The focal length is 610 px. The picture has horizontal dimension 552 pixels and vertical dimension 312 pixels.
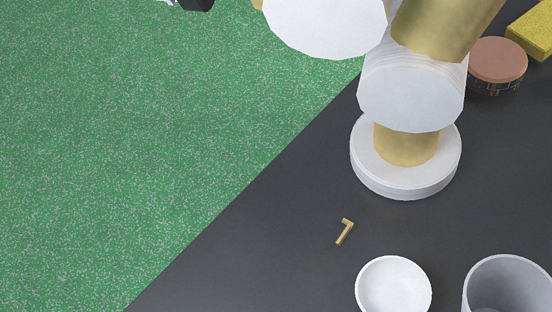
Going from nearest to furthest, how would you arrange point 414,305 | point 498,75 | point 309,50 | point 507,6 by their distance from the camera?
point 309,50 < point 414,305 < point 498,75 < point 507,6

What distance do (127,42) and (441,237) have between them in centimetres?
150.2

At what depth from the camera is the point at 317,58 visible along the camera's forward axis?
6.086 feet

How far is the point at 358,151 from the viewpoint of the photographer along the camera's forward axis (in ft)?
2.493

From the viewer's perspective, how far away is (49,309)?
150.1 centimetres

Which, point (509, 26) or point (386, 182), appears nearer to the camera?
point (386, 182)

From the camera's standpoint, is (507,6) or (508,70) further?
(507,6)

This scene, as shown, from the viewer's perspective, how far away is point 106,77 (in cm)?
190.5

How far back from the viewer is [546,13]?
0.858 m

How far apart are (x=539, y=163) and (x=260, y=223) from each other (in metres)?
0.359

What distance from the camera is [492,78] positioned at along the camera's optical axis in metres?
0.800

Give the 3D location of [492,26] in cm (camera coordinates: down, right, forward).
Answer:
(-19.2, 32.0, 89.6)

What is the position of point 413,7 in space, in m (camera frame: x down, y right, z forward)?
(-0.135, 0.125, 0.551)

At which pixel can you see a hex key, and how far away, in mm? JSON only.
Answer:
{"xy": [345, 231], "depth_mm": 734}

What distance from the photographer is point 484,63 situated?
815mm

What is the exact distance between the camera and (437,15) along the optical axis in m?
0.530

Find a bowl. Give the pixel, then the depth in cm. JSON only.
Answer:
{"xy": [392, 286], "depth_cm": 69.2}

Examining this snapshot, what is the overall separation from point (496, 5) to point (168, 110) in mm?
1385

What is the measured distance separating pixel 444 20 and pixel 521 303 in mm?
307

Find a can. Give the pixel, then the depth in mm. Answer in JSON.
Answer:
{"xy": [496, 66], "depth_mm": 810}
